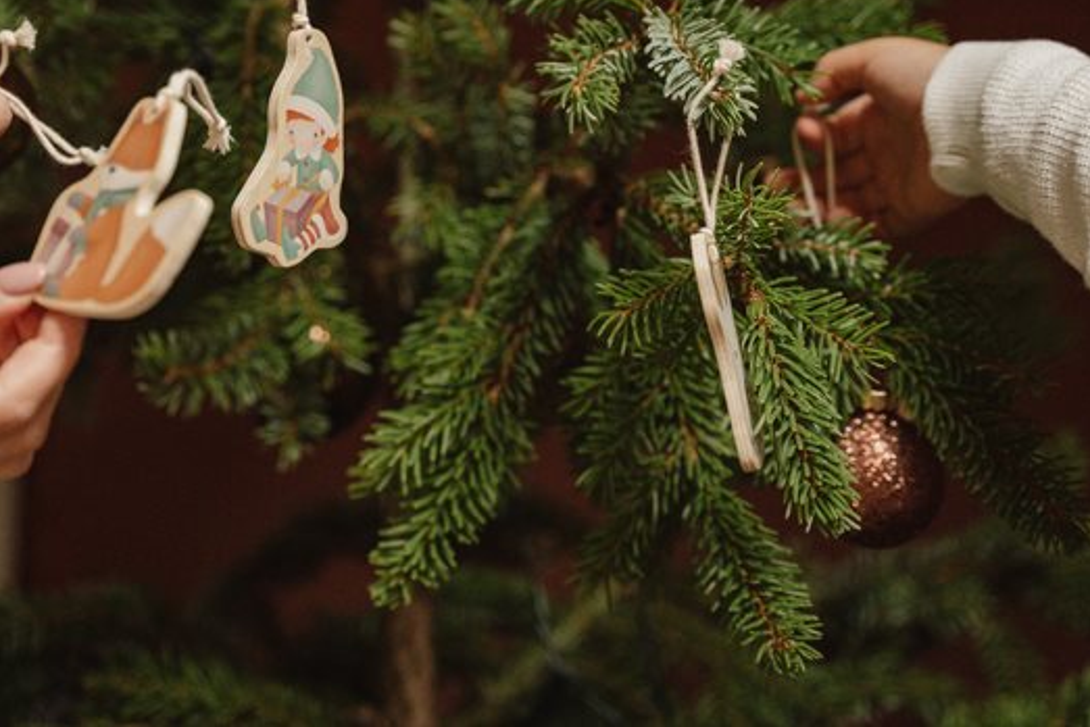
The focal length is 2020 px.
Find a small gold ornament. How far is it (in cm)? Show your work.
Location: (890, 475)
Edge pixels: (876, 392), (901, 542)
Size in pixels = √((901 − 876)² + (542 − 392)²) = 152 px
True size ≈ 6.0 cm
Distance = focal length × true size / size in pixels = 2020 × 6.0 / 152 = 79.7 cm
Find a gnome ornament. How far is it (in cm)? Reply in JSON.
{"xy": [296, 121], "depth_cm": 76.8}
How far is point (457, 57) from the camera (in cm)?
90.6
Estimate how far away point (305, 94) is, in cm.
77.3
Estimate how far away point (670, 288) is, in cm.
77.3
